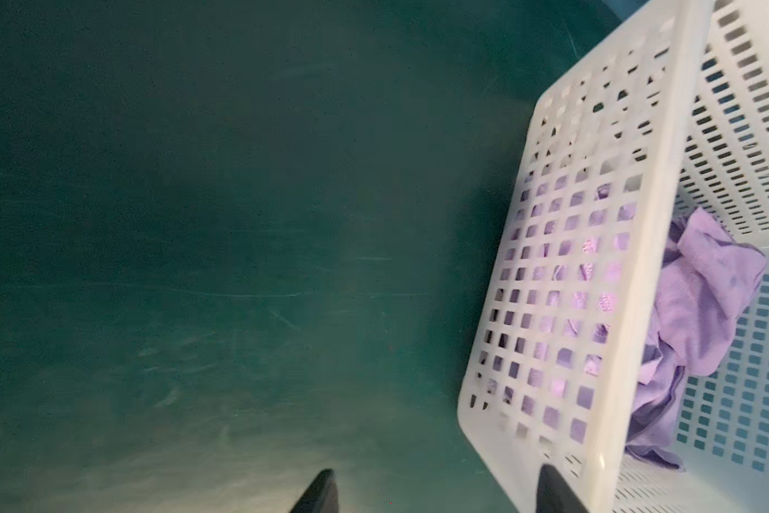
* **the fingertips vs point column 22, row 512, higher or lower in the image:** higher
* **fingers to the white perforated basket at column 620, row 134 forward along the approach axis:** 0.098 m
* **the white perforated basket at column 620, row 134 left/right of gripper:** right
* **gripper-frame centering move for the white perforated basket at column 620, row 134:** 0.078 m right, 0.062 m up
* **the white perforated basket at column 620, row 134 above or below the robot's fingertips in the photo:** above
